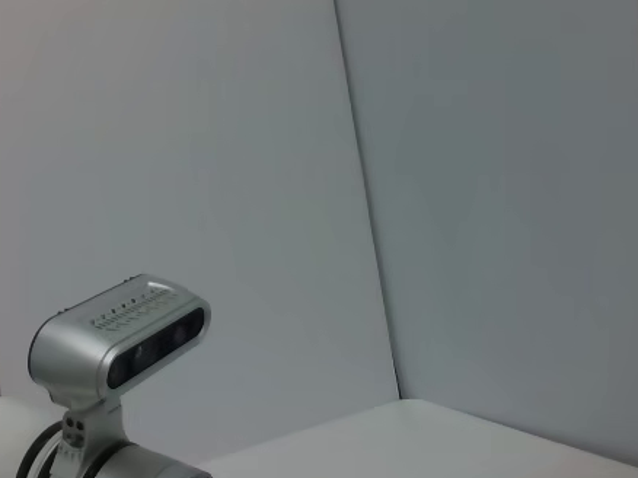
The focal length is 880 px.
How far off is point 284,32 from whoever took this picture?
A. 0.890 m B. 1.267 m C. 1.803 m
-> A. 0.890 m
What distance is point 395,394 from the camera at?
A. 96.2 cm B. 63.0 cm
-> A. 96.2 cm
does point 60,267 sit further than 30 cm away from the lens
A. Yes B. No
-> A. Yes
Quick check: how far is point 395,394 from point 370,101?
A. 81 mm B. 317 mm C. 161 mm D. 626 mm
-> B. 317 mm
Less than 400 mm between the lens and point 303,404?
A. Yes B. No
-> B. No
